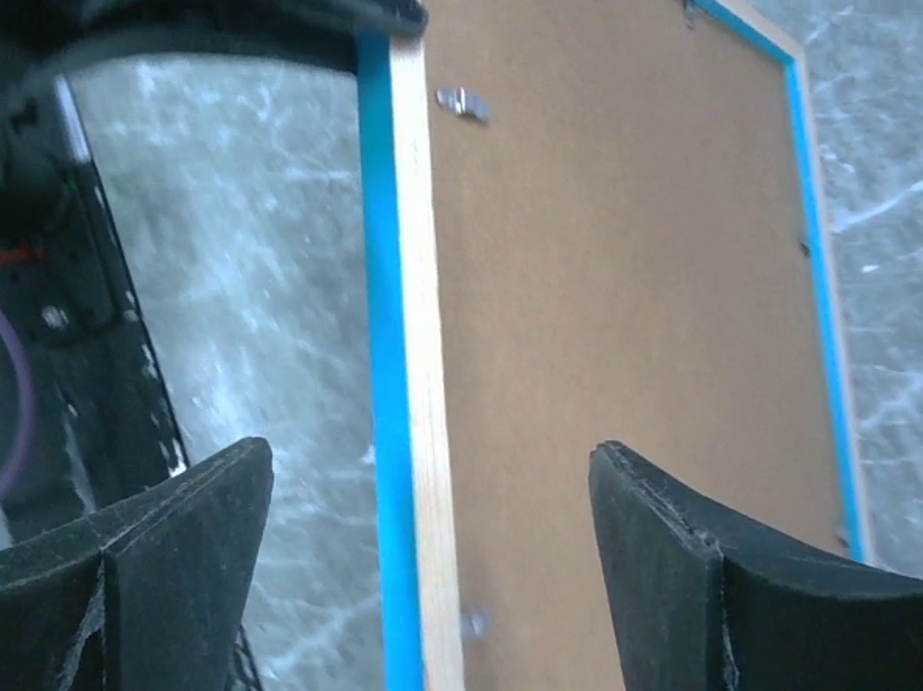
the board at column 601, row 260 left-right relation to gripper	right
finger-to-small metal clip at column 455, row 100 gap (m)	0.14
forward distance from the gripper tips along the gripper's axis to the board (m)	0.13
